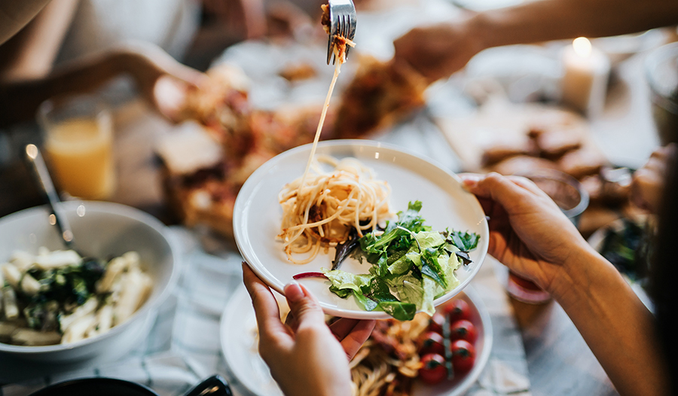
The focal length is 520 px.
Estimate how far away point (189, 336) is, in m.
0.45
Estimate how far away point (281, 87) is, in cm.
82.4
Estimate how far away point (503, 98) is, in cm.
80.1
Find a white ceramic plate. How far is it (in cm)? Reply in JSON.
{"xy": [404, 190], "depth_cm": 41.9}
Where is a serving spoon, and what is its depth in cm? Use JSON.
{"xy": [50, 195], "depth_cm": 46.3}
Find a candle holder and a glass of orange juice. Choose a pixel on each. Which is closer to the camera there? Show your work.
Candle holder: at (584, 77), depth ≈ 73.5 cm
Glass of orange juice: at (79, 145), depth ≈ 62.7 cm
Depths: 62.7 < 73.5
Closer to the camera: glass of orange juice
